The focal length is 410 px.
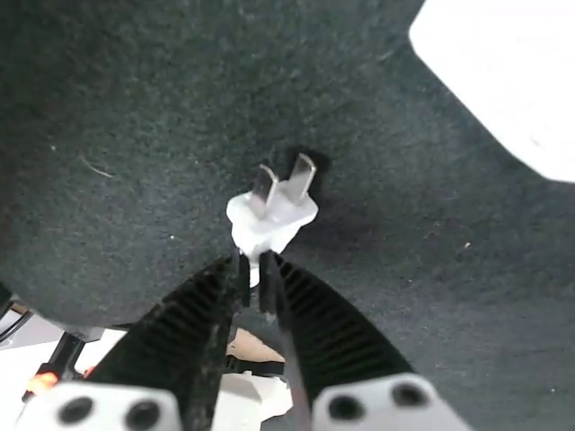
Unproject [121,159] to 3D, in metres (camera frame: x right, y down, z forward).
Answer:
(-0.046, -0.014, 0.117)

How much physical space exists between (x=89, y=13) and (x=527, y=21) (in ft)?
0.290

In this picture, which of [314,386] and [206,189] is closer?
[314,386]

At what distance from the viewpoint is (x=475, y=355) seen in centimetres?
17.0

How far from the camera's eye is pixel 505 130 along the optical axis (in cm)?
9.5

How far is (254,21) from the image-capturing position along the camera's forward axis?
0.276ft

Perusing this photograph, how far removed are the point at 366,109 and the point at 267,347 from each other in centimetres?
13.3

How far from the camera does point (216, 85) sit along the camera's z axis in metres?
0.096

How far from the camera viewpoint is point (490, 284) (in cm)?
13.5

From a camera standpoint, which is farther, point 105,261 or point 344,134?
point 105,261

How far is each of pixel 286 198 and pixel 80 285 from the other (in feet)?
0.350

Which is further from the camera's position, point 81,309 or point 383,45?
point 81,309

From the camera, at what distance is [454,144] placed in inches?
3.90

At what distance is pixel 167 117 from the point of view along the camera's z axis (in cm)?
10.4

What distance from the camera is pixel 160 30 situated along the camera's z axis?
8.8 cm

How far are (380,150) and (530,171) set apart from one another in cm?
3.7

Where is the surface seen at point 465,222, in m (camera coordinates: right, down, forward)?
(0.052, 0.004, 0.117)
